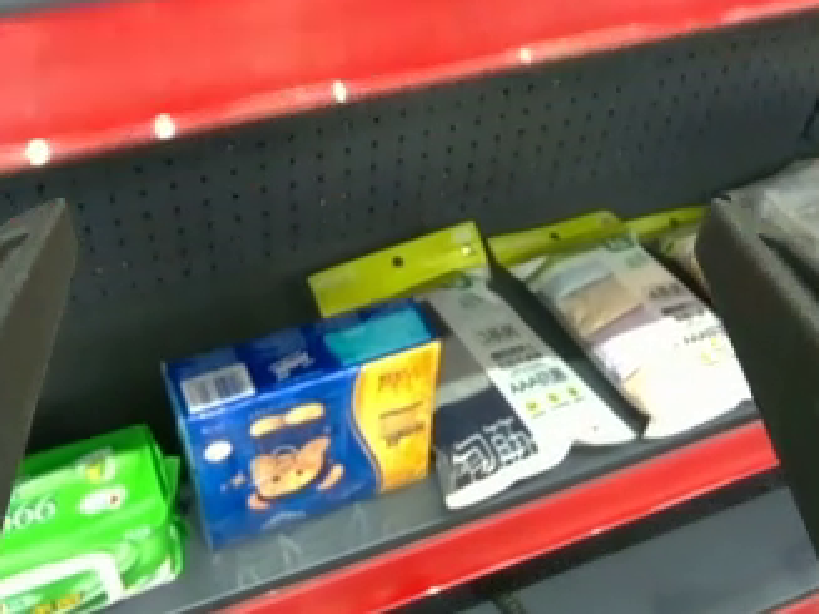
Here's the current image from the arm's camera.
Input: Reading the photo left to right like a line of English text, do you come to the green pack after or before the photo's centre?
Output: before
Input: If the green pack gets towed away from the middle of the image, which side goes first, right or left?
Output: left
